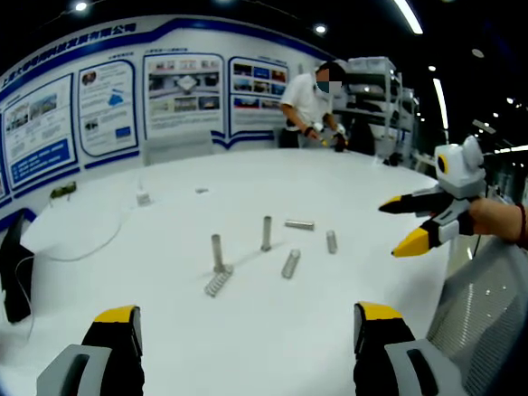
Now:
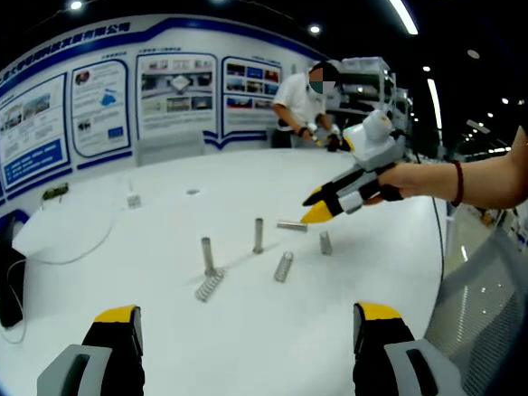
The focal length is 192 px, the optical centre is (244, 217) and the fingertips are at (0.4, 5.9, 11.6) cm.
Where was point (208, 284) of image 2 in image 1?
[217, 280]
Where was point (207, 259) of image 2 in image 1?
[216, 256]
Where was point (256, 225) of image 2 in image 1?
[264, 223]
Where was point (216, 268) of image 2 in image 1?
[225, 264]
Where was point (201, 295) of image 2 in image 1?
[210, 290]
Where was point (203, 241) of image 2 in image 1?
[213, 238]
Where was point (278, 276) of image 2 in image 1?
[286, 273]
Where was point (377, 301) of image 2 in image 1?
[378, 301]
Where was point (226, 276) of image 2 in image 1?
[234, 273]
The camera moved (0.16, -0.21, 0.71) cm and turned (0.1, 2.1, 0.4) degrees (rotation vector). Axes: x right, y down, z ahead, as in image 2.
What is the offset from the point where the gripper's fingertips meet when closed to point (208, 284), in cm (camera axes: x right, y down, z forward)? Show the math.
Same point in image 1: (217, 280)
Lens distortion: small
With the camera's turn undone = (217, 280) rotated by (-0.1, -2.1, -0.4) degrees = (210, 281)
Shift in y = 281 - 284 = -3 px, too small to triangulate
Depth ≈ 23.7 cm
Right of the camera ≈ -4.6 cm
Down from the camera ≈ 8.8 cm
Offset = (right, down, depth) - fingertips = (-4.6, 8.8, 23.7) - (0.4, 5.9, 11.6) = (-5.0, 2.9, 12.1) cm
Between the fingers? no
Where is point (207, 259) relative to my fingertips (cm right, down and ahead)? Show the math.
Same point in image 1: (216, 256)
Lens distortion: small
With the camera's turn undone = (216, 256) rotated by (-0.1, -2.1, -0.4) degrees = (209, 257)
Shift in x = 209 - 207 = 2 px, too small to triangulate
Depth ≈ 23.9 cm
Right of the camera ≈ -4.7 cm
Down from the camera ≈ 5.5 cm
Offset = (right, down, depth) - fingertips = (-4.7, 5.5, 23.9) - (0.4, 5.9, 11.6) = (-5.1, -0.4, 12.3) cm
Between the fingers? no
